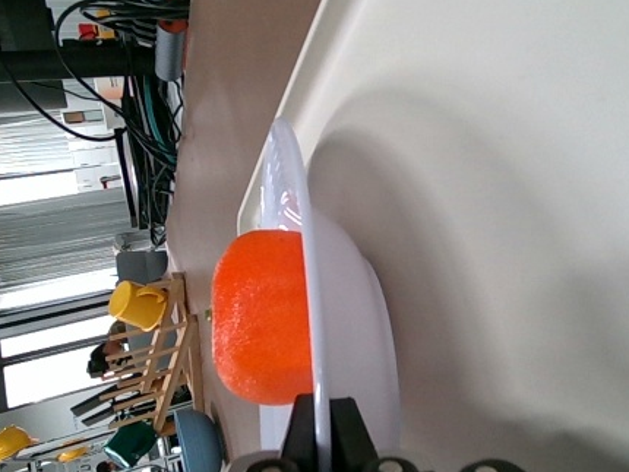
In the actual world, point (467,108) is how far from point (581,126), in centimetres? 4.4 cm
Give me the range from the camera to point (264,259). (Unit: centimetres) 21.7 cm.
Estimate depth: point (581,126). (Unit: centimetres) 12.2 cm or so.
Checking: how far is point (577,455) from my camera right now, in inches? I'd say 5.6 in.
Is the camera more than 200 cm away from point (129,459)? no
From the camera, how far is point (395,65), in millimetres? Its depth is about 195 mm.
